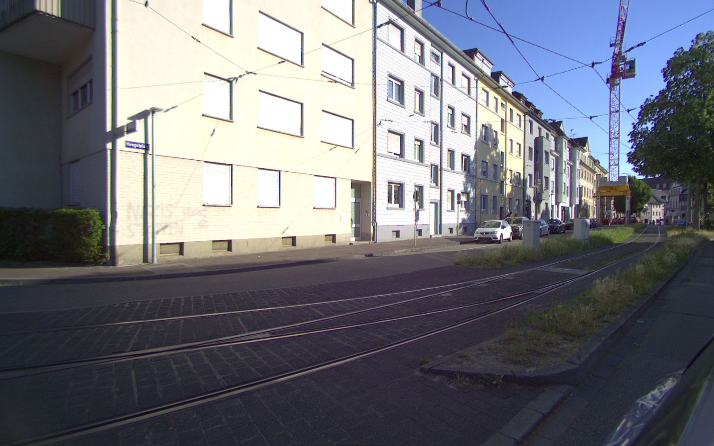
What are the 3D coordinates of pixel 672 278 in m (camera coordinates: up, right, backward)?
(-1.39, 7.78, -8.97)

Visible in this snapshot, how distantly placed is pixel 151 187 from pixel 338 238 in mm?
8882

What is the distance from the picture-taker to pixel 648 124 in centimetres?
3567

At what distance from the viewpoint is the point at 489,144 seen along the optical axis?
3384cm

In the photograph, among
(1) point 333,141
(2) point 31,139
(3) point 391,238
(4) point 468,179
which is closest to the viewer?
(2) point 31,139

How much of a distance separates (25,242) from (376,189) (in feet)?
48.0

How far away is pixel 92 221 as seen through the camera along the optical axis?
10.5 metres

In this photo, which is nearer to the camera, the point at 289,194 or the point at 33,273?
the point at 33,273

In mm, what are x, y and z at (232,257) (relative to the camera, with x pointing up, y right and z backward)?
(-1288, -4192, -12915)

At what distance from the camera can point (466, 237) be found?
25813 mm

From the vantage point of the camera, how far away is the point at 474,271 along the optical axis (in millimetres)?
10085

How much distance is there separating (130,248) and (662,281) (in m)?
14.0

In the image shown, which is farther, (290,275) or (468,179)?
(468,179)

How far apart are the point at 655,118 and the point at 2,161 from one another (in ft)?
155

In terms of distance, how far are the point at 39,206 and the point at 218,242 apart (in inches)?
261

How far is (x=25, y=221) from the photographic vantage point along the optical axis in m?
11.2

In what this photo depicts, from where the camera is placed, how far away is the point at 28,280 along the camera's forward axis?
8.95m

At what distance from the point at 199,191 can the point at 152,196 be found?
5.42ft

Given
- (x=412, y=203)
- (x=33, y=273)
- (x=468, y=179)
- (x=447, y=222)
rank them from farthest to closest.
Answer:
(x=468, y=179), (x=447, y=222), (x=412, y=203), (x=33, y=273)

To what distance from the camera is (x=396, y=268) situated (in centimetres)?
1113

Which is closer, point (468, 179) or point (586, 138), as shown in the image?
point (468, 179)

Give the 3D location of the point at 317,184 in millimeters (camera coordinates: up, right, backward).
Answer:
(1544, -1595, -17105)

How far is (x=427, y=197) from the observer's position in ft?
81.4
